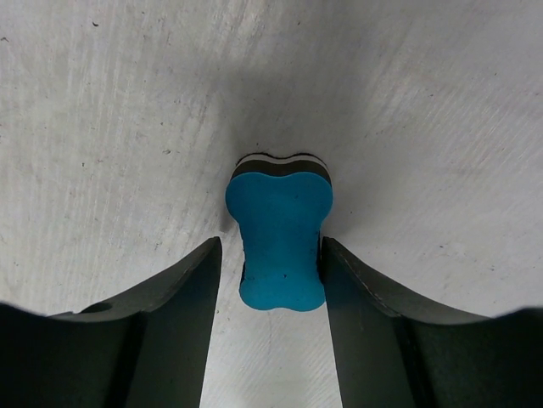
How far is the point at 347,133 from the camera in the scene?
0.13 meters

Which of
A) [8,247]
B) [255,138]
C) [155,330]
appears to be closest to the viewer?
[155,330]

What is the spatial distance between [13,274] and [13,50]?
0.431ft

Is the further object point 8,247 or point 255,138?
point 8,247

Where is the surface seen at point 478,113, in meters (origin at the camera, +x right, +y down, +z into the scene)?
(0.078, -0.036, 0.124)

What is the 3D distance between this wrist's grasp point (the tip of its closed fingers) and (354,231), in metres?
0.04

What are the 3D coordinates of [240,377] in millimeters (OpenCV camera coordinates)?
(-23, 121, 236)

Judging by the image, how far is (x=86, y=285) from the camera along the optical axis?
19.3 centimetres

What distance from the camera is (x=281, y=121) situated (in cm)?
13.2

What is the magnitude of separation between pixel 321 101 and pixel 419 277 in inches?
4.06

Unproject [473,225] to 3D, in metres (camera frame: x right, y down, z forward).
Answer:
(0.091, 0.008, 0.150)

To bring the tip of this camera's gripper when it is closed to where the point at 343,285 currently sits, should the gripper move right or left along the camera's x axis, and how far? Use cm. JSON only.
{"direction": "right", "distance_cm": 2.4}

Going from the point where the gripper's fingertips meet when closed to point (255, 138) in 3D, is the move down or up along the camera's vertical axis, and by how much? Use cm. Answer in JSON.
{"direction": "up", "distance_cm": 4.7}

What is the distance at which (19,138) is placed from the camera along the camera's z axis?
0.14 metres

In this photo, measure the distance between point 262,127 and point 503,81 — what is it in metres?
0.09

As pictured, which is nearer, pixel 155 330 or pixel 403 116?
pixel 155 330

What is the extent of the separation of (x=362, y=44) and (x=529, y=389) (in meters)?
0.11

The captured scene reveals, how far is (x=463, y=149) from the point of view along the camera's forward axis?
0.433 ft

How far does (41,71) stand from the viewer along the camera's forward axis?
128 millimetres

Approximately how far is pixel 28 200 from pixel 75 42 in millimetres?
85

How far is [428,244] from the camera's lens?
6.14 inches

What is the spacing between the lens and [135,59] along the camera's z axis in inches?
4.85

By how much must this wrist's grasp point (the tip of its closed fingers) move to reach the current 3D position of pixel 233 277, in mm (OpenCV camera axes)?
(-20, 20, 32)

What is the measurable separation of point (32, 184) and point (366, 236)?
0.16 metres

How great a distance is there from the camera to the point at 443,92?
0.12 meters

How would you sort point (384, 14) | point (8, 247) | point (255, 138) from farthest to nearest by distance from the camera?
point (8, 247) > point (255, 138) > point (384, 14)
